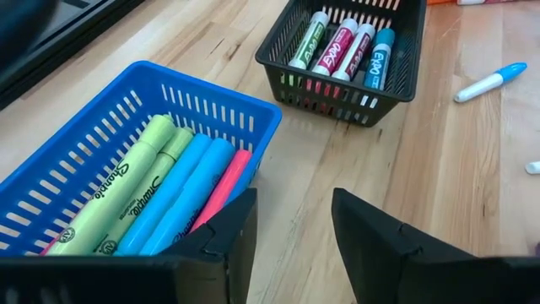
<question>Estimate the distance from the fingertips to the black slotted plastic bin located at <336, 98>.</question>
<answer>The fingertips are 12.0 cm from the black slotted plastic bin located at <336, 98>.</answer>
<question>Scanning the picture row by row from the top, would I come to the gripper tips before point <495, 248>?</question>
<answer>Yes.</answer>
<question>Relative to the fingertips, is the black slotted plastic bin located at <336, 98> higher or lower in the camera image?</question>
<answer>In the camera image, the black slotted plastic bin located at <336, 98> appears higher than the fingertips.</answer>
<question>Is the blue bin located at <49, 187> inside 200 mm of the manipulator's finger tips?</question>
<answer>Yes.</answer>
